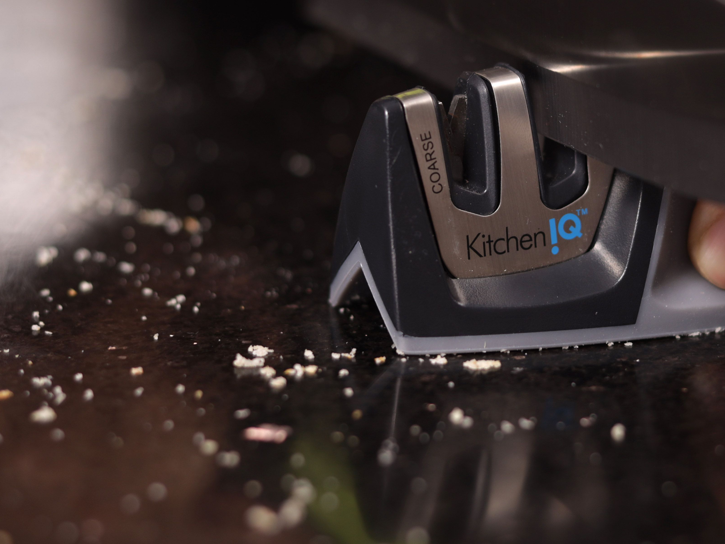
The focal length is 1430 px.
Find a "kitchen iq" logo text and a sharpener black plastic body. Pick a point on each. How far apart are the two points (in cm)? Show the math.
"kitchen iq" logo text: at (527, 240), depth ≈ 29.0 cm
Sharpener black plastic body: at (484, 299), depth ≈ 28.4 cm
Difference across the image ≈ 1.4 cm
Depth difference = 29.0 − 28.4 = 0.6 cm
Total distance = √(difference across the image² + depth difference²) = √(1.4² + 0.6²) = 1.5 cm
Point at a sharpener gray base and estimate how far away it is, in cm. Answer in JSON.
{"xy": [658, 308], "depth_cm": 29.3}
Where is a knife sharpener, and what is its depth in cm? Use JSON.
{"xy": [527, 235], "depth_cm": 29.0}
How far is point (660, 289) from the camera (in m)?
0.294
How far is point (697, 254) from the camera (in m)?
0.295
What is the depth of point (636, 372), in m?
0.280
